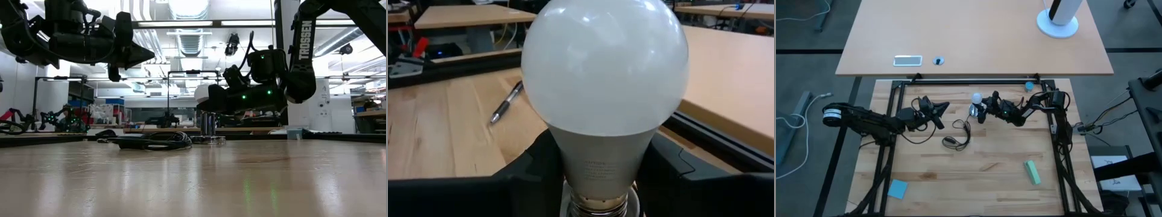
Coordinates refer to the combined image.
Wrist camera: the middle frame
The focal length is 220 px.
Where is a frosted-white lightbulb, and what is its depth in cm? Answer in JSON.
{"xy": [603, 62], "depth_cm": 5.4}
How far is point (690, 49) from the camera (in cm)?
63.6
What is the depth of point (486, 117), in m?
0.309
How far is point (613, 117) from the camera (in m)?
0.058
